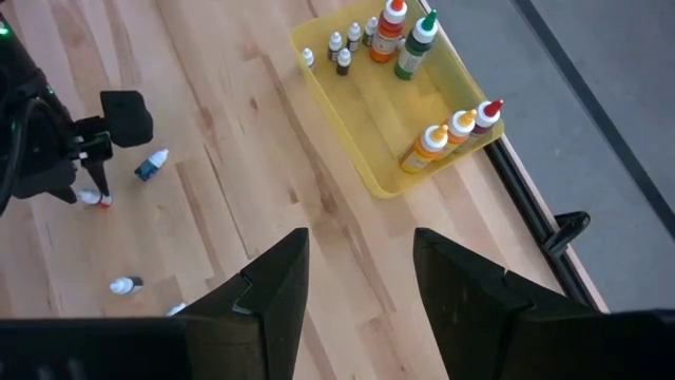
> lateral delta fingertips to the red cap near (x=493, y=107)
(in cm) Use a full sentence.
Taken left-right from the claw, the red cap near (x=493, y=107) is located 17.0 centimetres right.
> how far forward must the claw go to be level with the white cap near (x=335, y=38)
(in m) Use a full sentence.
The along-axis distance from the fingertips to the white cap near (x=335, y=38) works out to 0.416 metres.
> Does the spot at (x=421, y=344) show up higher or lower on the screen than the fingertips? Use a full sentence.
The spot at (x=421, y=344) is lower in the frame.
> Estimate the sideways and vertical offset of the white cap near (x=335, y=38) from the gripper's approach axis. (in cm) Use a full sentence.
In gripper coordinates, pointing the fingers straight at the white cap near (x=335, y=38) calls for a shift of 1.0 centimetres left and 8.1 centimetres up.
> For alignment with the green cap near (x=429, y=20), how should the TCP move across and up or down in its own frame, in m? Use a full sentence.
Aligning the claw with the green cap near (x=429, y=20) in the tool frame takes 0.104 metres right and 0.099 metres up.
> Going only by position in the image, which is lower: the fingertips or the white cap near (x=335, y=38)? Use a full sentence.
The fingertips are lower in the image.
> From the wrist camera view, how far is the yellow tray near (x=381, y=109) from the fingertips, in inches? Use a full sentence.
Distance from the claw tips to the yellow tray near (x=381, y=109) is estimated at 16.2 inches.
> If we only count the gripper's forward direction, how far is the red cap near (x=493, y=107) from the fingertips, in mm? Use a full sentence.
Looking down the gripper's axis, the fingertips are behind the red cap near (x=493, y=107) by 304 millimetres.
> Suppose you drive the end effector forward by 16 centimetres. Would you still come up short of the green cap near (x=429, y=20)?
yes
